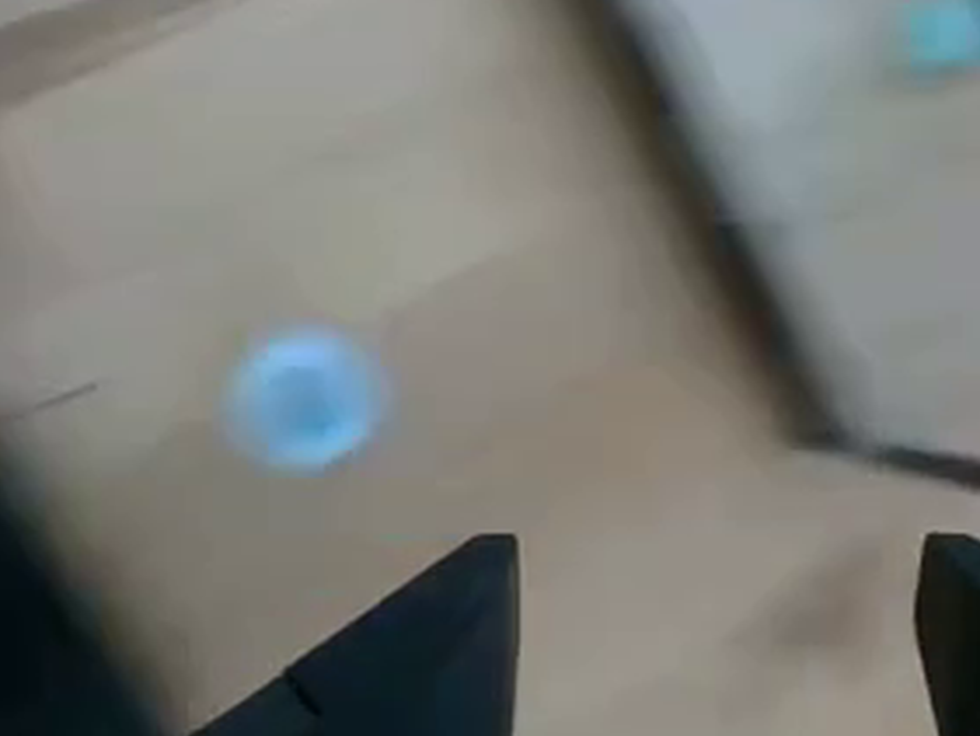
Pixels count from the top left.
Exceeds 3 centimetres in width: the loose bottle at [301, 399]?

yes

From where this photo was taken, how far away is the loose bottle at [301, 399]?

32.5 centimetres

